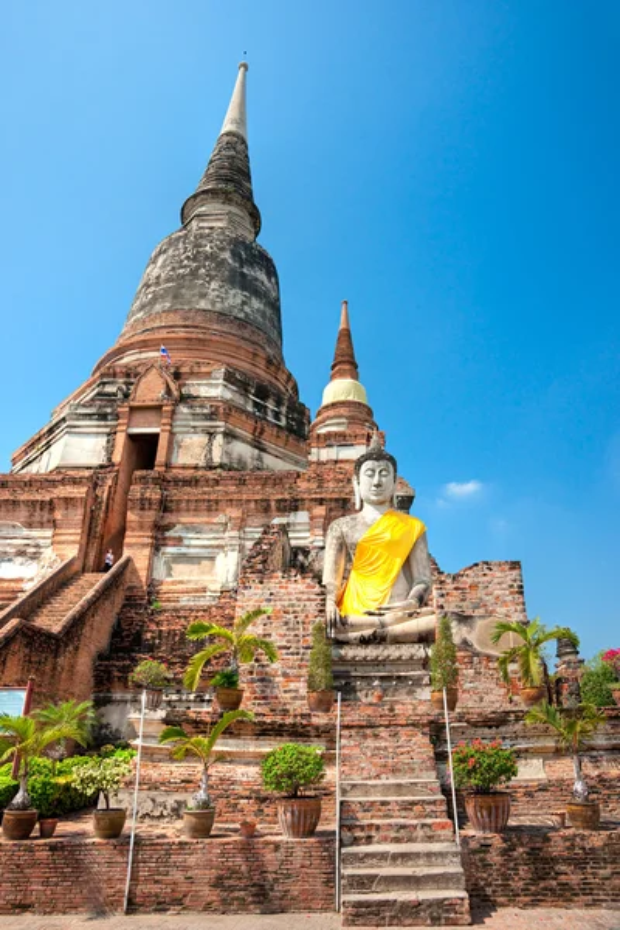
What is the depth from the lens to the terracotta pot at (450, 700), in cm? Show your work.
Opposite edges: (430, 699), (458, 699)
True size across the view ~ 32.2 cm
Apparent size = 458 - 430 = 28 px
Focal length ~ 710 px
Depth = focal length * true size / apparent size = 710 * 32.2 / 28 = 816.5 cm
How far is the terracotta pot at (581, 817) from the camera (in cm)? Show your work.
Opposite edges: (566, 815), (600, 815)
True size across the view ~ 31.7 cm
Apparent size = 600 - 566 = 34 px
Depth = focal length * true size / apparent size = 710 * 31.7 / 34 = 662.0 cm
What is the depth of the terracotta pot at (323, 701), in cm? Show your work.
Opposite edges: (307, 701), (334, 701)
True size across the view ~ 31.8 cm
Apparent size = 334 - 307 = 27 px
Depth = focal length * true size / apparent size = 710 * 31.8 / 27 = 836.2 cm
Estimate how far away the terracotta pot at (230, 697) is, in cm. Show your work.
Opposite edges: (214, 696), (242, 696)
True size across the view ~ 34.9 cm
Apparent size = 242 - 214 = 28 px
Depth = focal length * true size / apparent size = 710 * 34.9 / 28 = 885.0 cm
